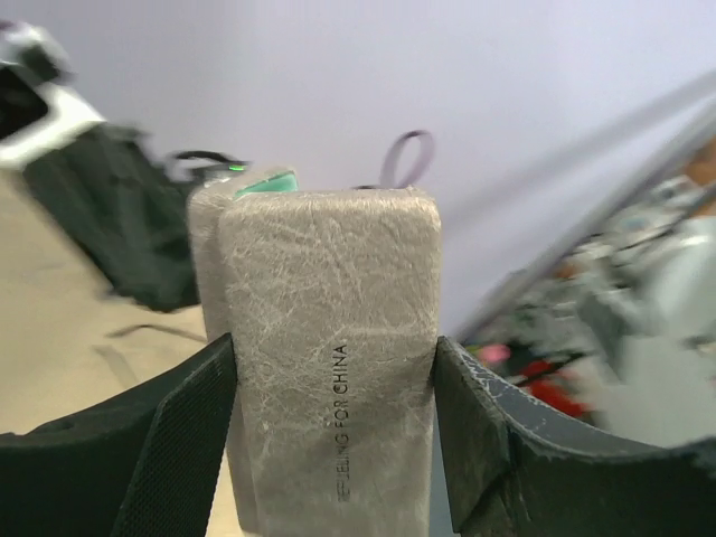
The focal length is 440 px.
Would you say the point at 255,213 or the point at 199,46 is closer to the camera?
the point at 255,213

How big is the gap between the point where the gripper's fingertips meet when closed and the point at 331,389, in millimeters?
17

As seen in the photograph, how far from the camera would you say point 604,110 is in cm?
77.9

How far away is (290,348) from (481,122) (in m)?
0.785

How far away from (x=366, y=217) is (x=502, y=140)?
2.606 ft

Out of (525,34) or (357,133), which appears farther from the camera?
(357,133)

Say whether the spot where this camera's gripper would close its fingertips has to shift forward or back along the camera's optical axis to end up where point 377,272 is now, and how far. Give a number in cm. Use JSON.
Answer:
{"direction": "back", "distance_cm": 2.7}

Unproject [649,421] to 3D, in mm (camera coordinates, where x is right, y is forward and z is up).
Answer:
(1789, 2692, -931)

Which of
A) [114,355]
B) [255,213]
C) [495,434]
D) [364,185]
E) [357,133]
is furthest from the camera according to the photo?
[364,185]

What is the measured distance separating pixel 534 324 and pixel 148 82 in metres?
1.244

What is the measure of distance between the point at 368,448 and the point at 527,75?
2.587 ft

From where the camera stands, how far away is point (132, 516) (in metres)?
0.071

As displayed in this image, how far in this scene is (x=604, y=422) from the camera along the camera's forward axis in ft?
9.225

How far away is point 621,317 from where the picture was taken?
40.11 inches

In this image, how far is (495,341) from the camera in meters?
1.105

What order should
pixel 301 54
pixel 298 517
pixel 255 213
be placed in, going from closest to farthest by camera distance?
pixel 255 213 → pixel 298 517 → pixel 301 54

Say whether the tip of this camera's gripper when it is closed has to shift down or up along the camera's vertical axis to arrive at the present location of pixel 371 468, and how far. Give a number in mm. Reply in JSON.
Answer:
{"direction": "down", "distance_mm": 42}

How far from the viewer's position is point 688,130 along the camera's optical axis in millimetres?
777

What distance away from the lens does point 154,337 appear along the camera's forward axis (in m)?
0.657

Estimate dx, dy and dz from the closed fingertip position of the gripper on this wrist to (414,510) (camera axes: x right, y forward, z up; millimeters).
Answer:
(27, 9, -62)

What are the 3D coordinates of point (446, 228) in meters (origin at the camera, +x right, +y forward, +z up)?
(0.179, 0.939, 0.094)

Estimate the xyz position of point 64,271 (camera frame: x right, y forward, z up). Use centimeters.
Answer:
(-44.2, 63.6, 0.2)

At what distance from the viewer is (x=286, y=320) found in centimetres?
12.7

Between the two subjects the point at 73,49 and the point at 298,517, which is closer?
the point at 298,517

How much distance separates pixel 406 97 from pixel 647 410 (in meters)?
2.834

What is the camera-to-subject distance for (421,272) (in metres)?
0.122

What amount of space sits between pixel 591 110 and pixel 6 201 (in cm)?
98.4
